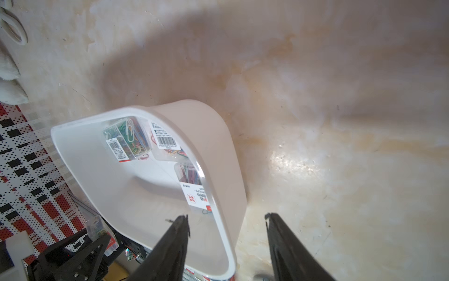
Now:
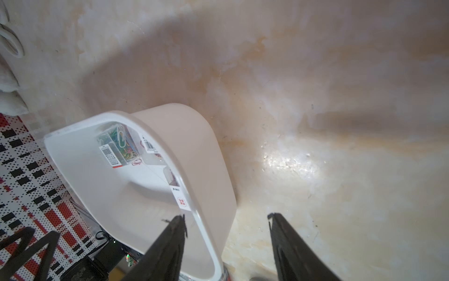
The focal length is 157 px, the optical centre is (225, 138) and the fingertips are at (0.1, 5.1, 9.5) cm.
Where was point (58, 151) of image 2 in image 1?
[66, 143]
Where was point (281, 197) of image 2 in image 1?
[295, 197]
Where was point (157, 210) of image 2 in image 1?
[163, 206]
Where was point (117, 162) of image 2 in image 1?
[124, 156]
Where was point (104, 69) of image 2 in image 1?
[115, 60]
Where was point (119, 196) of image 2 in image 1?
[124, 190]
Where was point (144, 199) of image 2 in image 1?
[150, 195]
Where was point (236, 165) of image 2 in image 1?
[250, 163]
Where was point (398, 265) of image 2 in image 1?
[409, 266]
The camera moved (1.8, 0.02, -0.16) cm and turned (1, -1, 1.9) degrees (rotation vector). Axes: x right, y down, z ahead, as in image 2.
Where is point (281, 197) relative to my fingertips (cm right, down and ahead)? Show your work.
Same point in image 1: (295, 197)
Lens distortion: small
Corrected for the turn = (295, 197) rotated by (-1, 1, -1.9) degrees = (301, 198)
Disparity in x = 301 − 281 = 20 px
Pixels from centre = 301 − 225 = 76 px
Depth = (focal length × move right − pixels from centre × move ahead) ÷ disparity = (157 × 1.8 − 76 × (-0.16)) ÷ 20 = (282.6 − (-12.16)) ÷ 20 = 294.76 ÷ 20 = 14.7 cm
Right of the camera ≈ 5.2 cm
Down from the camera ≈ 5.2 cm
Offset = (right, down, depth) − fingertips = (5.2, 5.2, 14.7) − (0.1, 5.1, 9.5) = (5.1, 0.1, 5.2) cm
Would the fingertips close on that exact spot? no
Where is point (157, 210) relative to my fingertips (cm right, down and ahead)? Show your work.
Same point in image 1: (163, 206)
Lens distortion: small
Corrected for the turn = (163, 206) rotated by (-1, 1, -1.9) degrees = (168, 211)
Disparity in x = 168 − 157 = 11 px
Pixels from centre = 168 − 225 = -57 px
Depth = (focal length × move right − pixels from centre × move ahead) ÷ disparity = (157 × 1.8 − (-57) × (-0.16)) ÷ 11 = (282.6 − 9.12) ÷ 11 = 273.48 ÷ 11 = 24.9 cm
Right of the camera ≈ -10.8 cm
Down from the camera ≈ 10.6 cm
Offset = (right, down, depth) − fingertips = (-10.8, 10.6, 24.9) − (0.1, 5.1, 9.5) = (-10.9, 5.5, 15.4) cm
Would the fingertips close on that exact spot? no
